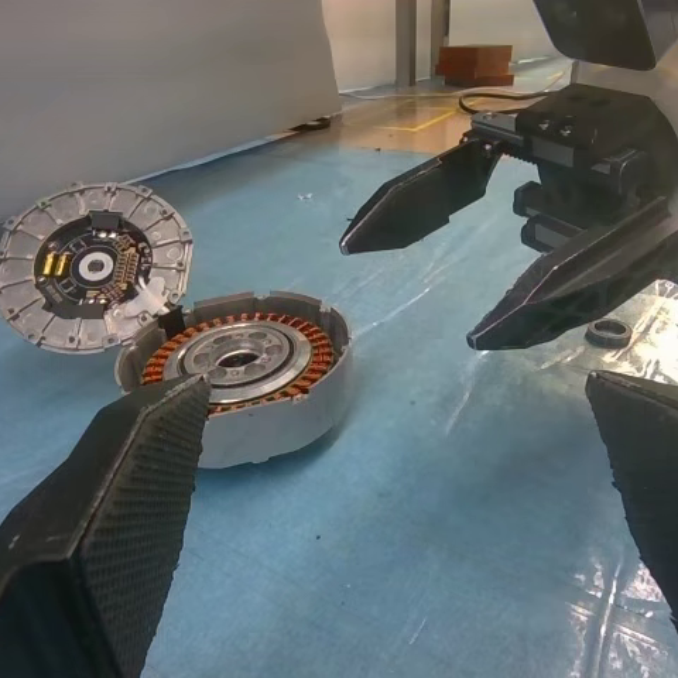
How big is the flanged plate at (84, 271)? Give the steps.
Physical span ≈ 8.8 cm
Edges: (7, 319), (179, 214)
Apparent span = √((179 - 7)² + (319 - 214)²) = 202 px
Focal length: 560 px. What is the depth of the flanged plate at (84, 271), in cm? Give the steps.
Distance = focal length · physical span / apparent span = 560 · 8.8 / 202 = 24.4 cm
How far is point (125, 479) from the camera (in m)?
0.069
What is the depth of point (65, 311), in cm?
24.6
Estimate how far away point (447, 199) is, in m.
0.220
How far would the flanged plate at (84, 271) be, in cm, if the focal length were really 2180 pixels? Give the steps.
Distance = focal length · physical span / apparent span = 2180 · 8.8 / 202 = 95.0 cm
